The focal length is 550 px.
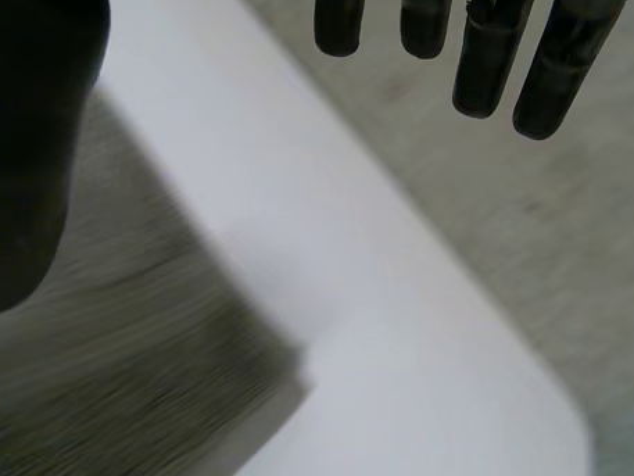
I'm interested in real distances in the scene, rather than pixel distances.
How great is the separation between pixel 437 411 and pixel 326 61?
0.418 m

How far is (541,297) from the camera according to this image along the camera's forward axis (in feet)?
2.032

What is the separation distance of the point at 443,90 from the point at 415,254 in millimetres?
184

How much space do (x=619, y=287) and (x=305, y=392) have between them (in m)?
0.407

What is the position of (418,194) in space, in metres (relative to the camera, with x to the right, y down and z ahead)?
(0.119, -0.050, 0.646)

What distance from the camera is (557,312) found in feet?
2.027

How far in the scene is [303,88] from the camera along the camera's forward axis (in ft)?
2.077

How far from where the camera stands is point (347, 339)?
411 mm

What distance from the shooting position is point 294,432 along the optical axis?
1.065 feet

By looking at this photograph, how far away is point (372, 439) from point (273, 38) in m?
0.489

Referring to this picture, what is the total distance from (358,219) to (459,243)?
0.541 ft

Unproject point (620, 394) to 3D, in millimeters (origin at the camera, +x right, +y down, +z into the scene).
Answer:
(345, 178, 612)

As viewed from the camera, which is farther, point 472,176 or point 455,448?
point 472,176

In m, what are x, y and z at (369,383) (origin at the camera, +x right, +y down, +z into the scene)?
(0.039, 0.107, 0.398)

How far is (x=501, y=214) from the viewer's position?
613 millimetres

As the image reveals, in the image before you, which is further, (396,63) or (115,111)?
(396,63)

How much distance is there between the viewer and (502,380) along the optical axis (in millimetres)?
541

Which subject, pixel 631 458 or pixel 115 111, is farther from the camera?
pixel 631 458

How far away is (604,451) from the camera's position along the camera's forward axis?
0.639 metres

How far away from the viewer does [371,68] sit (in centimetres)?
63.1

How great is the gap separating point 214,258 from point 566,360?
1.513ft
